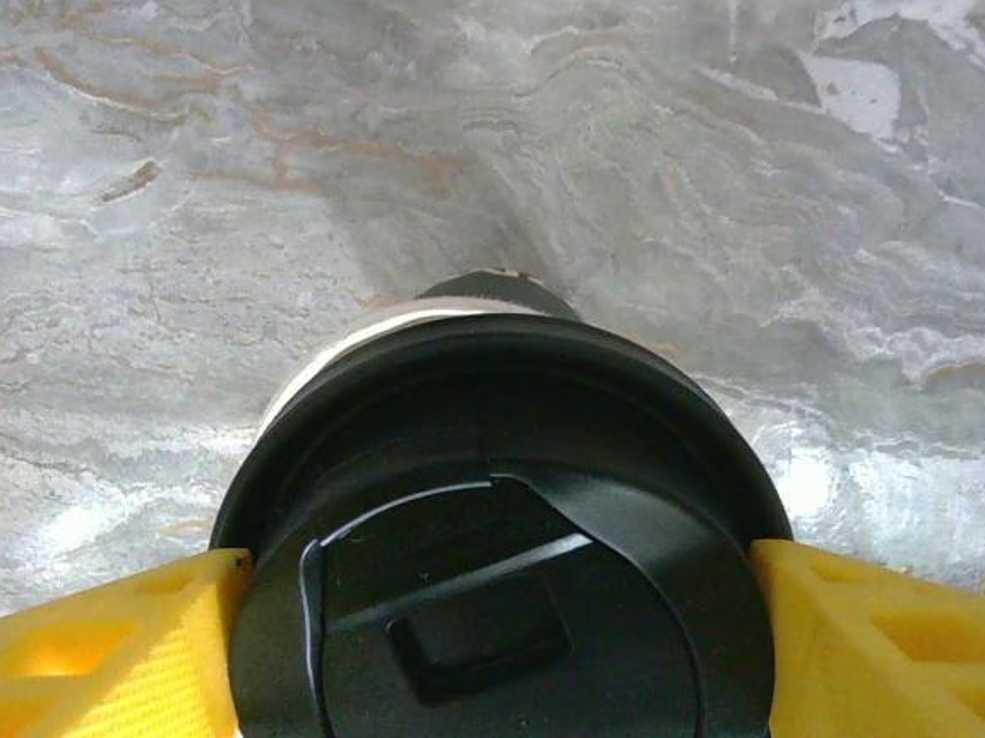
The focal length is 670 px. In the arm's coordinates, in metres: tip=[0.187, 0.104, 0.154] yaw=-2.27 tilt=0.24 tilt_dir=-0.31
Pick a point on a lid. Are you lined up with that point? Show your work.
Lid: pixel (499, 516)
Spot straight below the gripper: (499, 581)
Gap right in the picture ≈ 0.001 m
Gap up in the picture ≈ 0.017 m
Picture right, in the arm's axes = (cos(yaw), sin(yaw)) = (cos(-2.27), sin(-2.27)) = (-0.644, -0.765)
Picture up, in the arm's axes = (-sin(yaw), cos(yaw)) = (0.765, -0.644)
Move = gap right × picture right + gap up × picture up = 0.001 × (-0.644, -0.765) + 0.017 × (0.765, -0.644) = (0.012, -0.012) m
Target = tip + move = (0.187, 0.104) + (0.012, -0.012) = (0.199, 0.092) m
Length of the move = √(0.012² + (-0.012)²) = 0.017 m
Lined up (within 0.02 m)? 0.017 < 0.02, so yes
